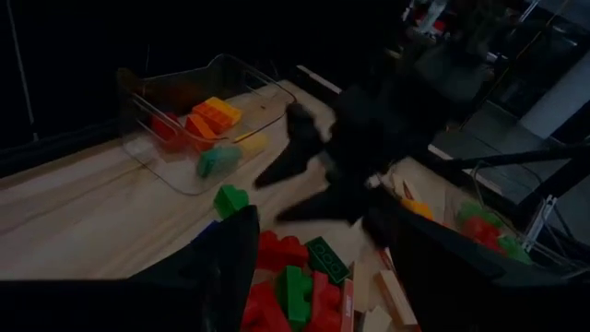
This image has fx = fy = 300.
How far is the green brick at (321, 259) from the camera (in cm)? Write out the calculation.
Physical size ≈ 6.7 cm
Endpoints: (308, 242), (340, 282)
Size in pixels = √((340 - 308)² + (282 - 242)²) = 51 px
Depth = focal length × physical size / size in pixels = 300 × 6.7 / 51 = 39.4 cm
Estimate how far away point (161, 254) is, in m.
0.340
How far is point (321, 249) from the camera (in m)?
0.410
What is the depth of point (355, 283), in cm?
41.8
